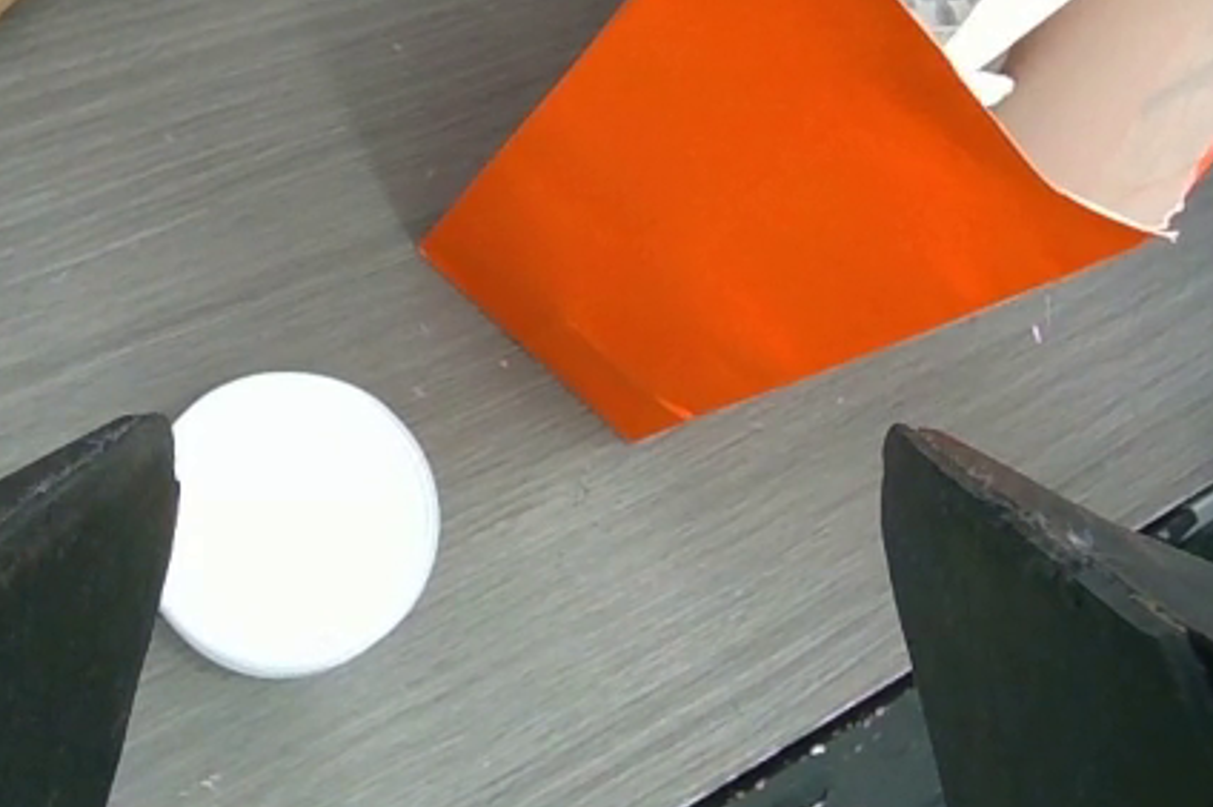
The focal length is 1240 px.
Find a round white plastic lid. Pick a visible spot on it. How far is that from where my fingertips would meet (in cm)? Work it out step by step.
Where the fingertips would meet: at (525, 451), depth ~ 14.9 cm
Round white plastic lid: at (307, 487), depth ~ 38.5 cm
Forward = object depth - fingertip depth = 38.5 - 14.9 = 23.6 cm
Right of the fingertips ~ -7.2 cm
Down from the fingertips ~ 4.0 cm
Distance = sqrt(forward**2 + right**2 + down**2) = sqrt(23.6**2 + (-7.2)**2 + 4.0**2) = 25.0 cm
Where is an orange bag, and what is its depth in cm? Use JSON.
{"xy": [762, 196], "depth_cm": 30.8}
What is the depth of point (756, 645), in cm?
46.7
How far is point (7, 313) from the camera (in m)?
0.410
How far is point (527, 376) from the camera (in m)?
0.465
